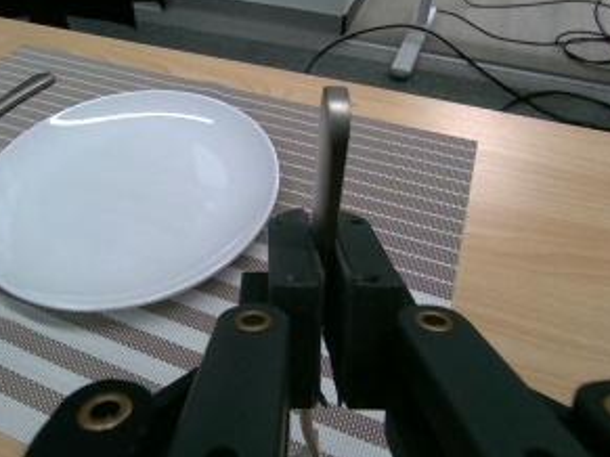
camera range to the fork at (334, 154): 8.2 cm
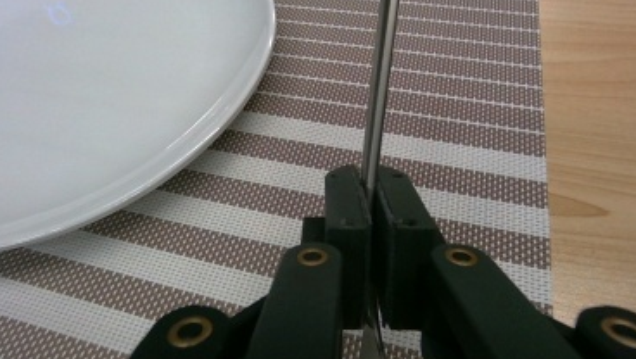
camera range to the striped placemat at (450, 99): 16.0 cm
